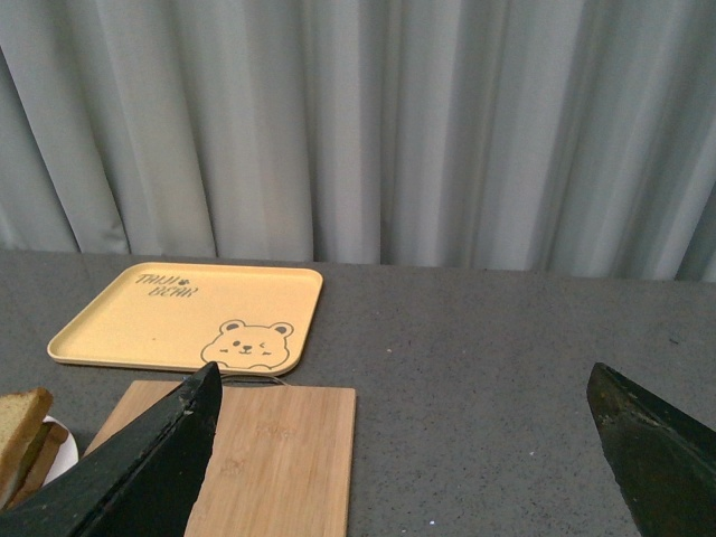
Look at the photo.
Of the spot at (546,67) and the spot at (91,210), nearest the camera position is the spot at (546,67).
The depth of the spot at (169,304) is 0.620 m.
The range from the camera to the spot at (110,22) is 0.538 m.
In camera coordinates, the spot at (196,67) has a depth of 0.604 m.
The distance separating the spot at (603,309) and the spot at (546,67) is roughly 0.333 m.
